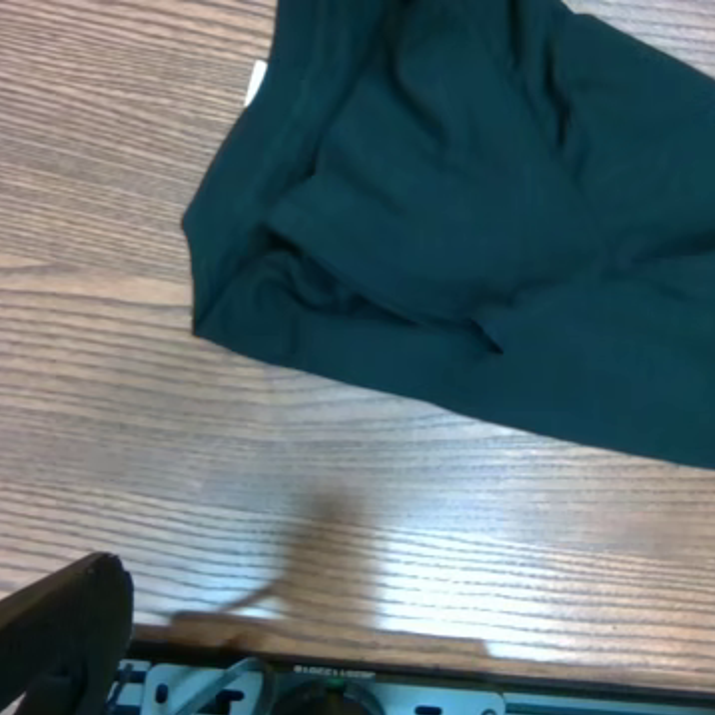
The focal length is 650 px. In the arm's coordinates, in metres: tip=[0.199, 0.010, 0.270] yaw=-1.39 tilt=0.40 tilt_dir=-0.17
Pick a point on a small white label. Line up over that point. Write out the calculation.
Small white label: at (260, 66)
Going straight down, the gripper lands at: (368, 381)
Error right in the picture ≈ -0.058 m
Error up in the picture ≈ 0.171 m
Picture right, in the arm's axes = (cos(yaw), sin(yaw)) = (cos(-1.39), sin(-1.39)) = (0.180, -0.984)
Picture up, in the arm's axes = (-sin(yaw), cos(yaw)) = (0.984, 0.180)
Move = error right × picture right + error up × picture up = -0.058 × (0.180, -0.984) + 0.171 × (0.984, 0.180) = (0.158, 0.088) m
Target = tip + move = (0.199, 0.010) + (0.158, 0.088) = (0.357, 0.098) m
Length of the move = √(0.158² + 0.088²) = 0.181 m
Already lined up (within 0.02 m)? 0.181 ≥ 0.02, so no
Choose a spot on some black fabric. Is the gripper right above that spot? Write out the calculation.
Black fabric: at (522, 232)
Going straight down, the gripper lands at: (368, 381)
Error right in the picture ≈ 0.088 m
Error up in the picture ≈ 0.087 m
Picture right, in the arm's axes = (cos(yaw), sin(yaw)) = (cos(-1.39), sin(-1.39)) = (0.180, -0.984)
Picture up, in the arm's axes = (-sin(yaw), cos(yaw)) = (0.984, 0.180)
Move = error right × picture right + error up × picture up = 0.088 × (0.180, -0.984) + 0.087 × (0.984, 0.180) = (0.101, -0.071) m
Target = tip + move = (0.199, 0.010) + (0.101, -0.071) = (0.300, -0.061) m
Length of the move = √(0.101² + (-0.071)²) = 0.123 m
Lined up (within 0.02 m)? 0.123 ≥ 0.02, so no
